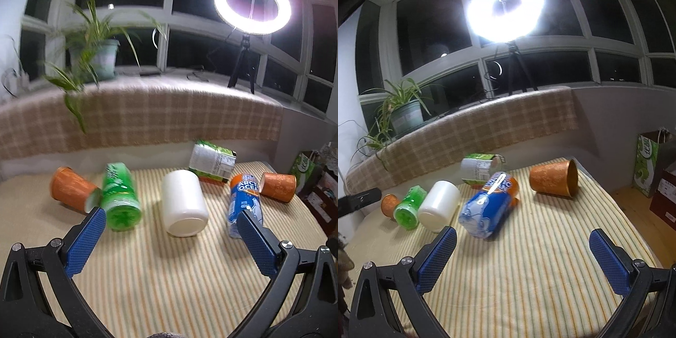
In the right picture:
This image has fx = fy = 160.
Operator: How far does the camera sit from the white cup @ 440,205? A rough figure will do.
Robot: 29 cm.
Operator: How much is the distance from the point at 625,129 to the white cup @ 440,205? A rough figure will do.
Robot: 62 cm.
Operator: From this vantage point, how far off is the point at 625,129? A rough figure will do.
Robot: 46 cm.
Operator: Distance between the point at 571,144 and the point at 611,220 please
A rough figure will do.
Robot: 30 cm.
